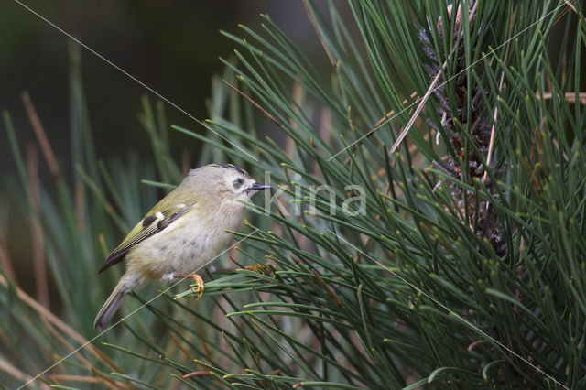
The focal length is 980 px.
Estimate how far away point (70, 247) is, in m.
0.39
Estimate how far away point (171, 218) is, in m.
0.40
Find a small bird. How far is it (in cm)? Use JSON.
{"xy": [181, 232], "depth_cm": 38.5}
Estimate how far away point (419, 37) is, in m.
0.30
